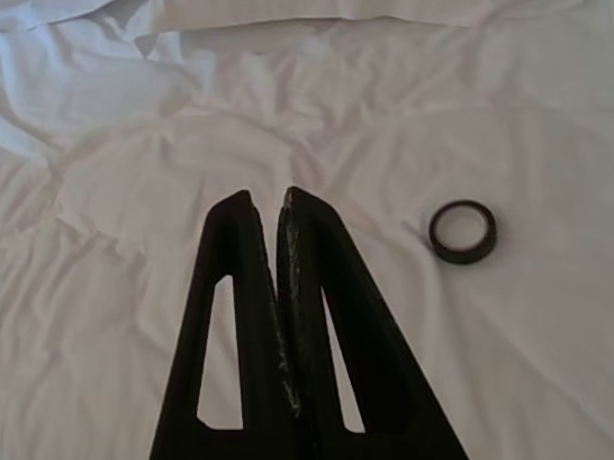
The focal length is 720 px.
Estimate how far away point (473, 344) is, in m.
0.56
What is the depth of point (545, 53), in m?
0.71
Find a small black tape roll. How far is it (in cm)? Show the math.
Position in the image: (457, 254)
Opposite edges: (429, 232), (496, 232)
Size in the image = 496 - 429 = 67 px
Physical size ≈ 5.5 cm
Depth = focal length · physical size / size in the image = 720 · 5.5 / 67 = 59.1 cm
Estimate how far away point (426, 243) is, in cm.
62.9
